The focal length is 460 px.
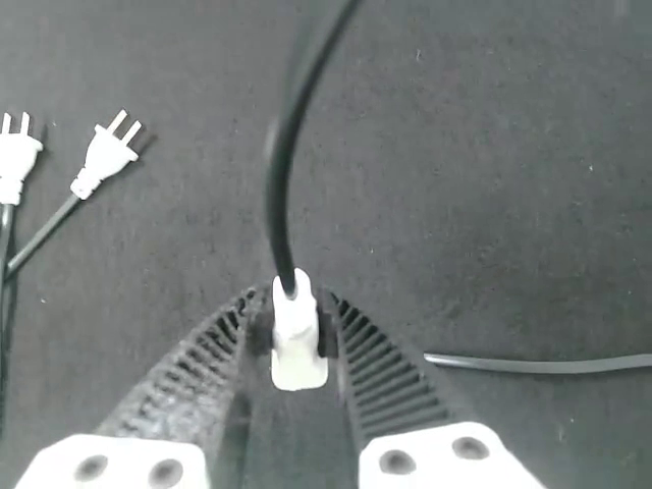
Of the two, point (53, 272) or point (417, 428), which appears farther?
point (53, 272)

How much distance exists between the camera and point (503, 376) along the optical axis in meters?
0.192

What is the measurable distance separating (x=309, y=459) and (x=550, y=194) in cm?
15.7

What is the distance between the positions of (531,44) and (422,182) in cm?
8.7

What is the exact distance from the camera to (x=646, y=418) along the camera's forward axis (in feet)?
0.584

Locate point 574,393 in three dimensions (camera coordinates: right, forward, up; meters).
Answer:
(0.101, 0.185, -0.061)

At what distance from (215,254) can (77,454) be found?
158 mm

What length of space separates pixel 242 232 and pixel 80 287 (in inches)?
3.53

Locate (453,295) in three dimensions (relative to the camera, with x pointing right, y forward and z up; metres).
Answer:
(0.059, 0.204, -0.025)

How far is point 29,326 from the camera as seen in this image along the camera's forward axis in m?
0.239

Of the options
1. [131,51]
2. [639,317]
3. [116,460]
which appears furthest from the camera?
[131,51]

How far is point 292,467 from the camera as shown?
19.8cm

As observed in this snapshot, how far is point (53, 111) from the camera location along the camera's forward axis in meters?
0.271

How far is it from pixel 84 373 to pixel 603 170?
0.260 meters

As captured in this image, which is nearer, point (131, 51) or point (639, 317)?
point (639, 317)

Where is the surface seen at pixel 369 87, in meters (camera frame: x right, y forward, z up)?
(0.025, 0.237, 0.078)

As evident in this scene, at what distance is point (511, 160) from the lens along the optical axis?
214 mm

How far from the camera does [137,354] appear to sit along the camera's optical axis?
8.83 inches

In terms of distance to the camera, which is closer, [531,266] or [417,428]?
[417,428]

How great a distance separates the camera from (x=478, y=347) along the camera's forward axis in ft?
0.645

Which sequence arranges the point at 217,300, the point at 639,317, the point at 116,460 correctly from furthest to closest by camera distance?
the point at 217,300, the point at 639,317, the point at 116,460

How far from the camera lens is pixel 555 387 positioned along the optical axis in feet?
0.613

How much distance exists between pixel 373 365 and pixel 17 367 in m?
0.217
